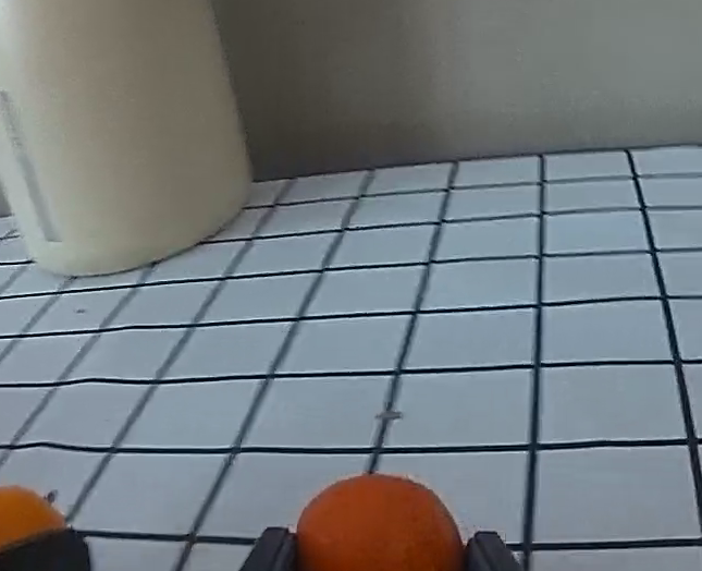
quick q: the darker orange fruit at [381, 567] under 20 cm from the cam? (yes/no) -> yes
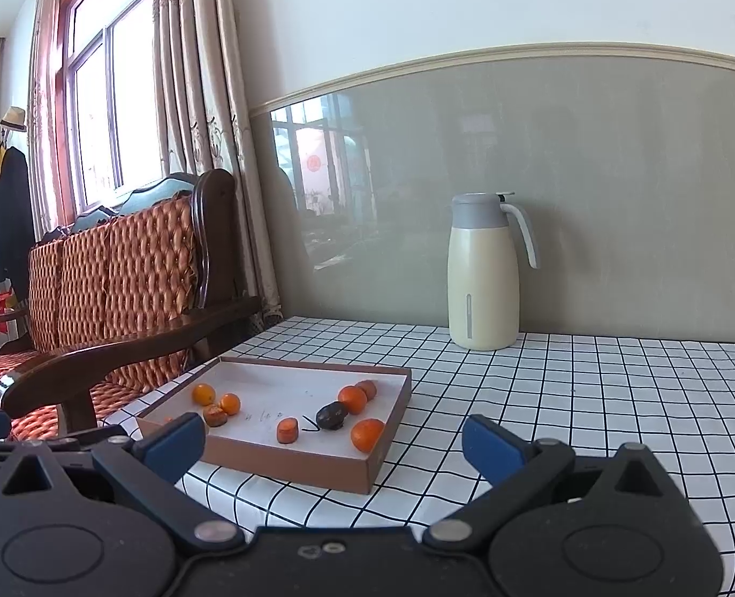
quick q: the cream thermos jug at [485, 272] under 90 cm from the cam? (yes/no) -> yes
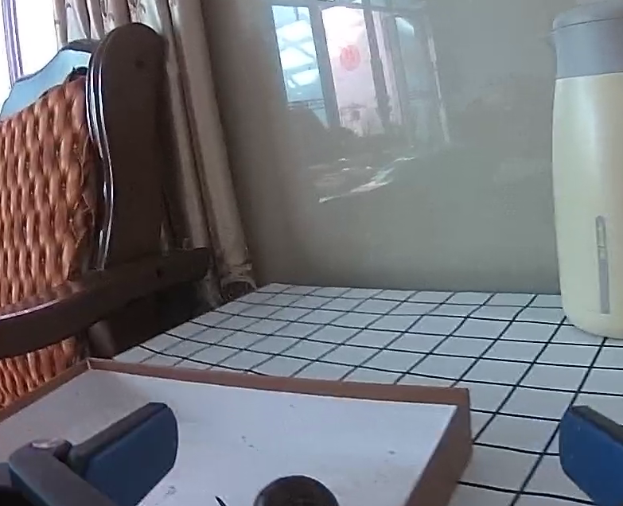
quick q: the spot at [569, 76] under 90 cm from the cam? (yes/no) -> yes
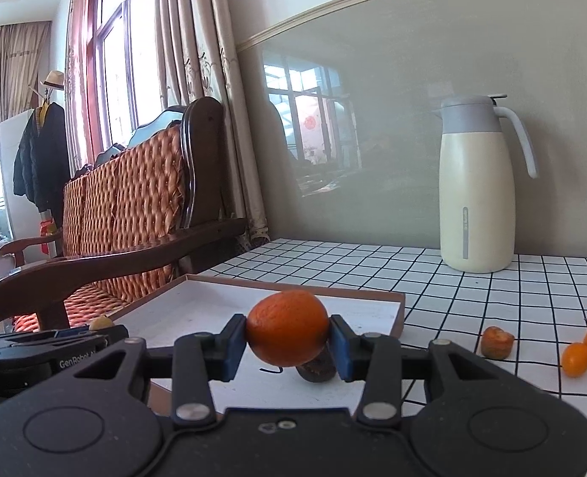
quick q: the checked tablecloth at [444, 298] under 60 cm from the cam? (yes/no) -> yes
